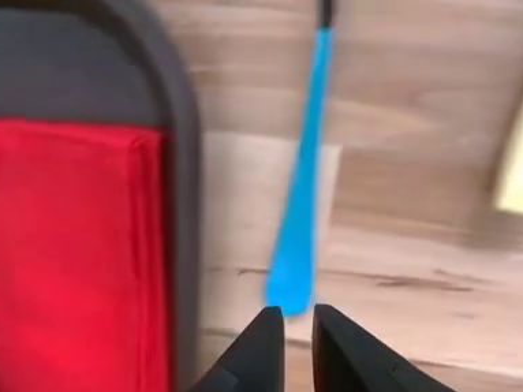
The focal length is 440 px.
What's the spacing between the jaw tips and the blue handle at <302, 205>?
about 3.0 in
